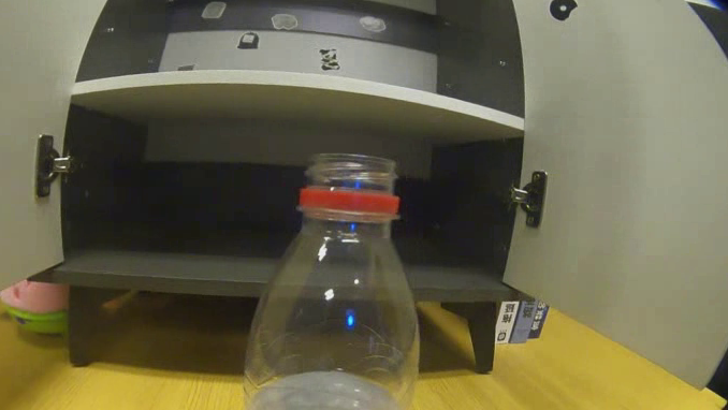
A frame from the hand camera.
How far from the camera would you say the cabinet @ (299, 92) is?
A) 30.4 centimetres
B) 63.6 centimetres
A
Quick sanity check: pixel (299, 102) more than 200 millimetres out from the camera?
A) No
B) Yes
B
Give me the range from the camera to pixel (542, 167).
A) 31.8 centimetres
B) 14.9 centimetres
A
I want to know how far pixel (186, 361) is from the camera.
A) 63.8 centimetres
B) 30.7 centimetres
B
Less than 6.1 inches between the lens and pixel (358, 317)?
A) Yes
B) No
A
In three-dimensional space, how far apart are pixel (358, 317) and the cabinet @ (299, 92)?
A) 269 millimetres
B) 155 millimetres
A
